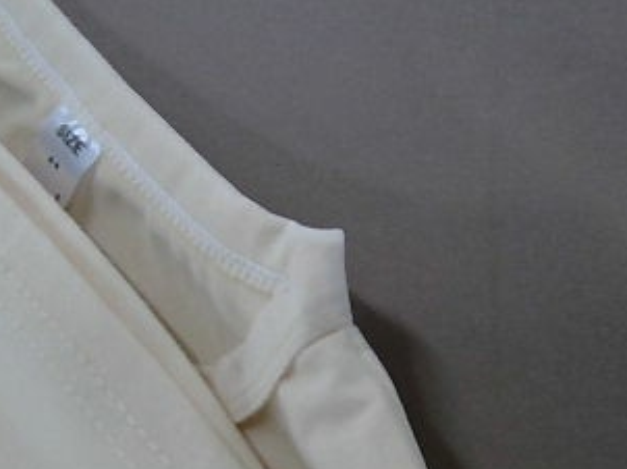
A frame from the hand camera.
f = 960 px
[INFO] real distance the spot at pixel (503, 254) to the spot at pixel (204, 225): 6.6 centimeters
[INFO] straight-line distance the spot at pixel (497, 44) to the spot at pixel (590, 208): 4.2 centimeters
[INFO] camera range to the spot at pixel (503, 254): 20.3 centimeters
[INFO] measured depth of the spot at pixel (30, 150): 23.7 centimeters
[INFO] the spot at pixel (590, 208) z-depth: 19.8 centimeters
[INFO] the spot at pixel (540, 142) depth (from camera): 20.4 centimeters
